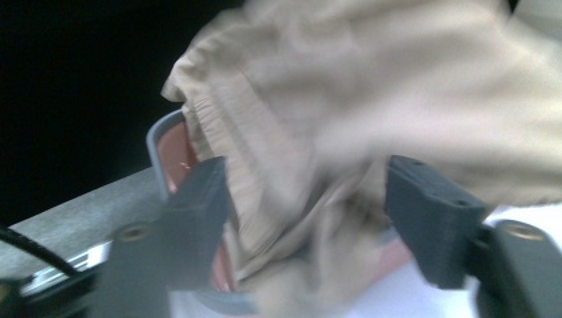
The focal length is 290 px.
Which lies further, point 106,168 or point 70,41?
point 106,168

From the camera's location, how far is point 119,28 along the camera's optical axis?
893 millimetres

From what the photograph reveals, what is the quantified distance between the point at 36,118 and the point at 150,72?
1.263 feet

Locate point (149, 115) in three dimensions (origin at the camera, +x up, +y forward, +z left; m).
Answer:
(0.168, 1.129, 0.516)

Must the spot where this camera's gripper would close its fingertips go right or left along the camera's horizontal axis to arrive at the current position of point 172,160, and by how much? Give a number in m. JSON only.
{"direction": "left", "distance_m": 0.106}

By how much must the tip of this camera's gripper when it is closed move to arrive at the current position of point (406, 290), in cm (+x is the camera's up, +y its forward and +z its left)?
(-9.1, 9.8, -8.4)

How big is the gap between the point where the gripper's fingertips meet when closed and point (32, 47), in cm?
104.3

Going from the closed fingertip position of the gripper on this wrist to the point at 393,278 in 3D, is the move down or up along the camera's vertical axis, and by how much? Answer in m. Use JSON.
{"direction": "down", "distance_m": 0.085}

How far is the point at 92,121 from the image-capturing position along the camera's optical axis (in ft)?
3.383

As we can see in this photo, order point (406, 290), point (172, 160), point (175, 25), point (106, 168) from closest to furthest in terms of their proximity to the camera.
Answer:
point (406, 290) < point (172, 160) < point (175, 25) < point (106, 168)

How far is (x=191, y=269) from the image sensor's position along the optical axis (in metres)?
0.076

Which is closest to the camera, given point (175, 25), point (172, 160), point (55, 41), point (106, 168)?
point (172, 160)

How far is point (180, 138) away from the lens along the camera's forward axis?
0.266 metres

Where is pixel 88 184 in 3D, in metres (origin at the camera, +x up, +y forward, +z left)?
(-0.110, 1.199, 0.806)

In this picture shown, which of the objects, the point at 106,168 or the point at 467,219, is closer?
the point at 467,219

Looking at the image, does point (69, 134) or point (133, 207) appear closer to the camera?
point (69, 134)

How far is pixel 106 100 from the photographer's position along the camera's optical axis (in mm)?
1010

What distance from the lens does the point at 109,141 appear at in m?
1.119

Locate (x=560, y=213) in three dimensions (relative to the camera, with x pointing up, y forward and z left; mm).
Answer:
(-47, 243, -237)

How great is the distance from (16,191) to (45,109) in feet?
1.227

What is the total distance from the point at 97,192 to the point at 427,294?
1.457 metres

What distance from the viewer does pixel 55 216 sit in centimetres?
123.8

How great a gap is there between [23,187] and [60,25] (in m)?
0.630

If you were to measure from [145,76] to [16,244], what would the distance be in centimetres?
87.8

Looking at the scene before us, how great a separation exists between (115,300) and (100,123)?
119.6cm

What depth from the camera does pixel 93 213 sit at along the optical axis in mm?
1243

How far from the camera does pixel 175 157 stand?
0.860 ft
